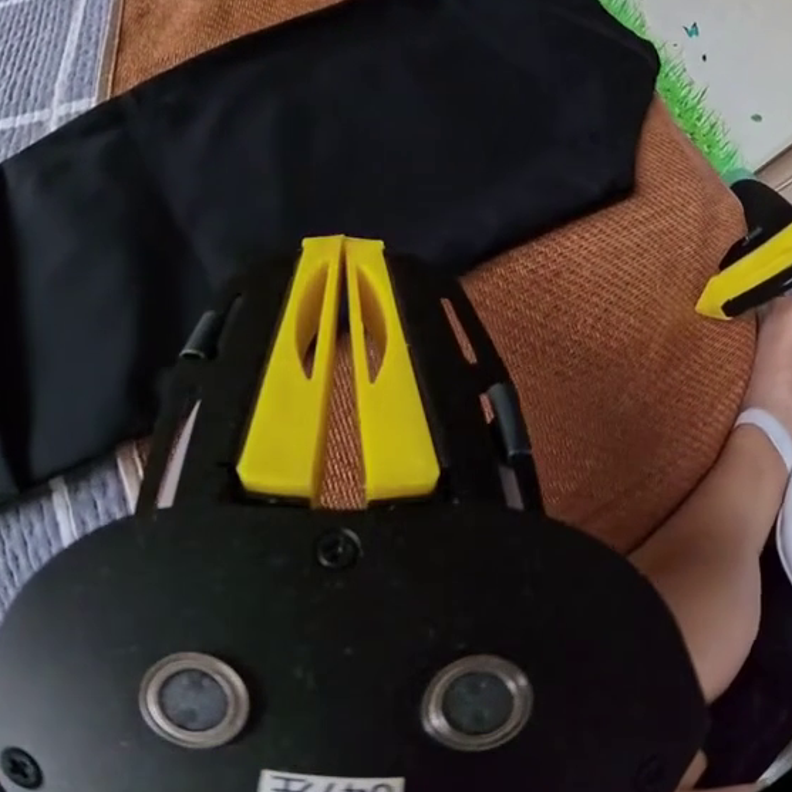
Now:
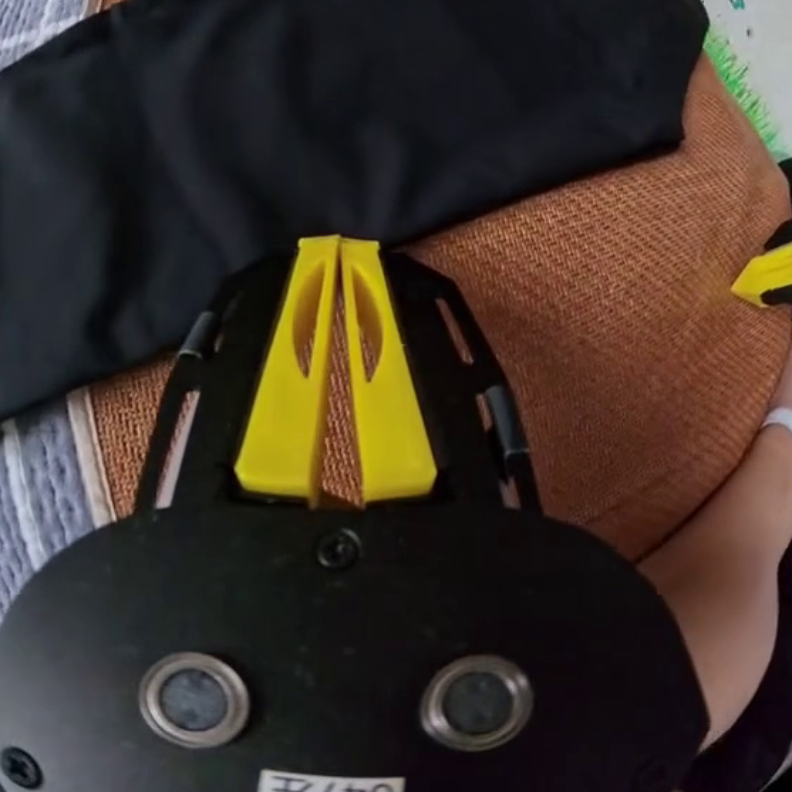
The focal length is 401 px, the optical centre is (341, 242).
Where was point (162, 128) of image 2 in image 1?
[182, 209]
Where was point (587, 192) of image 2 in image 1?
[553, 243]
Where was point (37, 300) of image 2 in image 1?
[78, 367]
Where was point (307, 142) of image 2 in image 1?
[311, 219]
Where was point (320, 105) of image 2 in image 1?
[319, 185]
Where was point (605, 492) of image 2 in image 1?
[590, 500]
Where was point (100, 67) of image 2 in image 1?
[118, 151]
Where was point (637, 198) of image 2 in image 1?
[598, 243]
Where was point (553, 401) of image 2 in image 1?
[536, 425]
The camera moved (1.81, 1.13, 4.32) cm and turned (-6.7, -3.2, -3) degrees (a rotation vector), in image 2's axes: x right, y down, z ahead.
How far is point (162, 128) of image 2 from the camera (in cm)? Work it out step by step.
In image 1: (182, 209)
Lens distortion: too large to triangulate
Depth by eye: about 24.6 cm
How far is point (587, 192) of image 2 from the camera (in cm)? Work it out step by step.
In image 1: (553, 243)
Lens distortion: too large to triangulate
Depth by eye: about 28.4 cm
